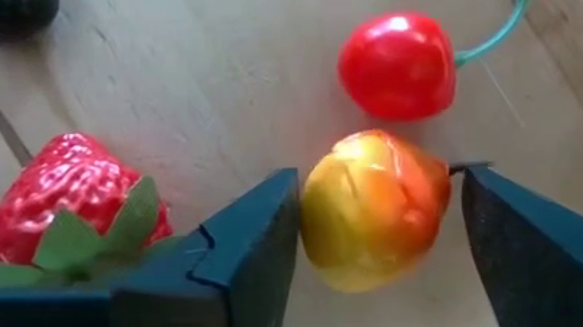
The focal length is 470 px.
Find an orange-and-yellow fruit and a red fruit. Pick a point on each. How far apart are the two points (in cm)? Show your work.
Orange-and-yellow fruit: pixel (375, 193), depth ≈ 9.0 cm
Red fruit: pixel (75, 179), depth ≈ 8.7 cm
Offset across the image ≈ 5.6 cm
Depth offset = 9.0 - 8.7 = 0.3 cm
Total distance = √(offset across the image² + depth offset²) = √(5.6² + 0.3²) = 5.6 cm
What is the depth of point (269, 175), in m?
0.101
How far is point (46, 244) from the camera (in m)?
0.077
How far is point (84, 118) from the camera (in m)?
0.108
